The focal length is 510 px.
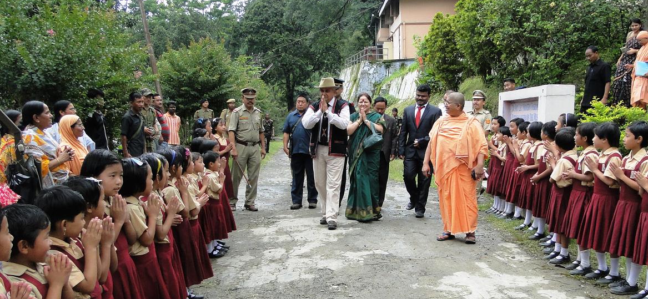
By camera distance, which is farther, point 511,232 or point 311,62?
point 311,62

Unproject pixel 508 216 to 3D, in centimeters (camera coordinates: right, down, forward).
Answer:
(276, 100, 757)

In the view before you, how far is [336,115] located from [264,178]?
6318 millimetres

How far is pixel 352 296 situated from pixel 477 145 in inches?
106

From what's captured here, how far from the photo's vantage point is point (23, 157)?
4.17m

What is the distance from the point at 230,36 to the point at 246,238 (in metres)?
36.7

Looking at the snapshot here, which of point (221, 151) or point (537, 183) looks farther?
point (221, 151)

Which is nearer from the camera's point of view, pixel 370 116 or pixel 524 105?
pixel 370 116

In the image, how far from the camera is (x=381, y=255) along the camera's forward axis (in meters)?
5.55

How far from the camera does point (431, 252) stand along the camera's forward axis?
5.63 metres

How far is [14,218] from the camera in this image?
2.18 metres

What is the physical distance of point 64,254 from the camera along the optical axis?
233 cm

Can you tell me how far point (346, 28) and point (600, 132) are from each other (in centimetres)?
3966

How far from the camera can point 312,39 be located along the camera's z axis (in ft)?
133

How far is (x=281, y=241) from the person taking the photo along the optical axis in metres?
6.31

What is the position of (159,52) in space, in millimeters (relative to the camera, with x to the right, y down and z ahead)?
(-10085, -5923, 32080)

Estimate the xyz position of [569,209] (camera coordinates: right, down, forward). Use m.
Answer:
(2.40, 0.59, 4.93)

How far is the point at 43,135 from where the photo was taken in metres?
4.99

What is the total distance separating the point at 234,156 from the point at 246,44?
33280 mm

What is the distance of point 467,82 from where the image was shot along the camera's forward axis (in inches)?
682

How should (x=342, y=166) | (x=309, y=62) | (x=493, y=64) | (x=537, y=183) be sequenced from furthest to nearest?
(x=309, y=62) → (x=493, y=64) → (x=342, y=166) → (x=537, y=183)

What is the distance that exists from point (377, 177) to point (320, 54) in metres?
34.1

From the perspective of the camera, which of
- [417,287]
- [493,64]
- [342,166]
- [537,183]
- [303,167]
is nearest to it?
[417,287]
